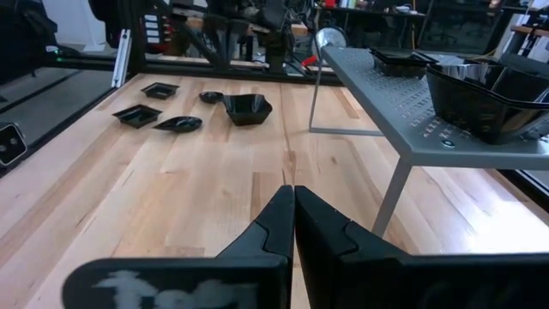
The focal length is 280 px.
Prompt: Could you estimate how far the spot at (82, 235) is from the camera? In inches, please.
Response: Close to 11.2 inches.

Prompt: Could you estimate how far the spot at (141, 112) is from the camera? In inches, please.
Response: Close to 20.2 inches.

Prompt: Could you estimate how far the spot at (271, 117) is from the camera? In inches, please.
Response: Close to 22.3 inches.

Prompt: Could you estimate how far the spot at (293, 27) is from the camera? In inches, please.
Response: Close to 26.0 inches.

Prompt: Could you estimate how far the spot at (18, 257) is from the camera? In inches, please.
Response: Close to 10.2 inches.

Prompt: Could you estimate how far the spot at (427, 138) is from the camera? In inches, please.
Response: Close to 7.7 inches.

